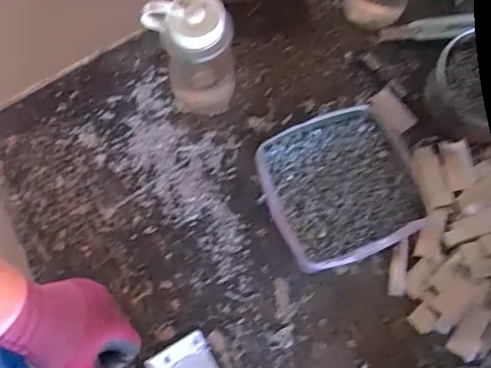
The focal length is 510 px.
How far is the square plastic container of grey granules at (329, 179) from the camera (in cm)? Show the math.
Opposite edges: (266, 206), (408, 152)
True span ≈ 20.8 cm
Span in pixels = √((408 - 266)² + (206 - 152)²) = 152 px
Distance from the camera = focal length · true span / span in pixels = 510 · 20.8 / 152 = 69.8 cm
